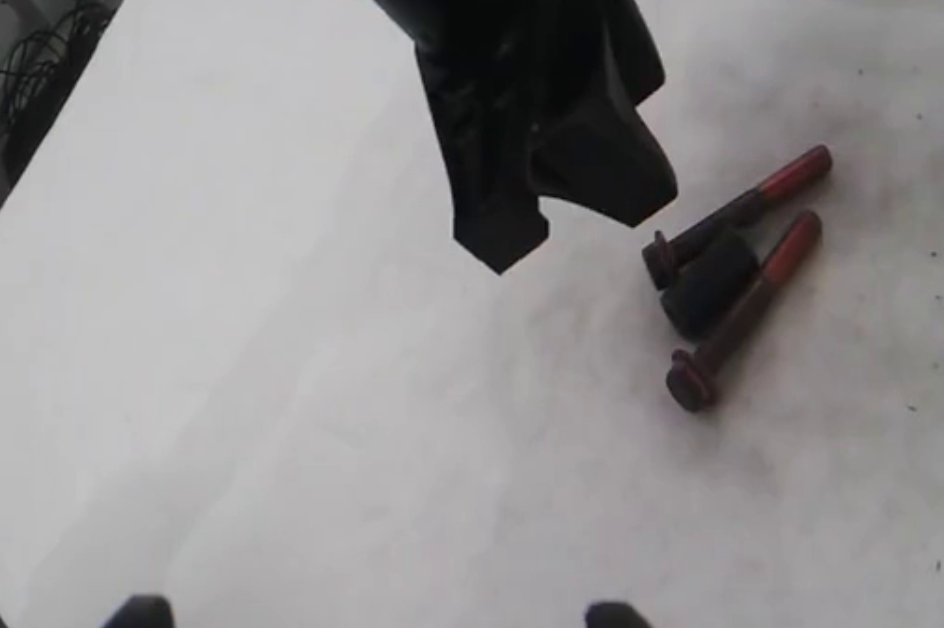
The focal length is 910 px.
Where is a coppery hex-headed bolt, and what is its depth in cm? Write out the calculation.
Pixel: (694, 371)
Opposite edges: (678, 402), (800, 214)
Span in the image = √((800 - 678)² + (402 - 214)²) = 224 px
Physical span ≈ 8.0 cm
Depth = focal length × physical span / span in the image = 910 × 8.0 / 224 = 32.5 cm
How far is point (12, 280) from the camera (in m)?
0.615
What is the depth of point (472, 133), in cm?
25.8
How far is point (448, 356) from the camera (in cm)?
39.2
